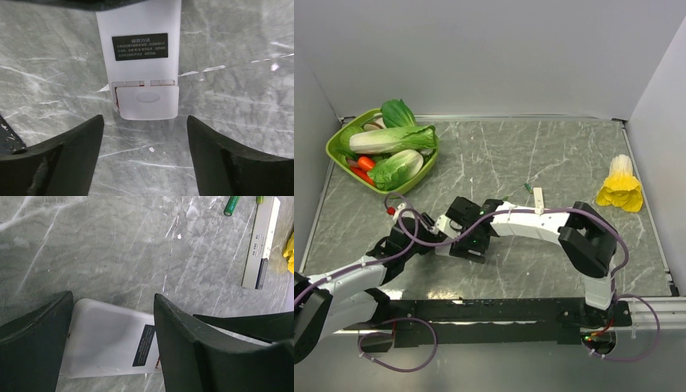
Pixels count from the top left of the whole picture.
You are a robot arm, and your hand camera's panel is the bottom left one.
Query: The gripper tips — how far from the narrow white-and-black bar located at (261, 242)?
[A] 47.4 cm
[B] 31.5 cm
Result: B
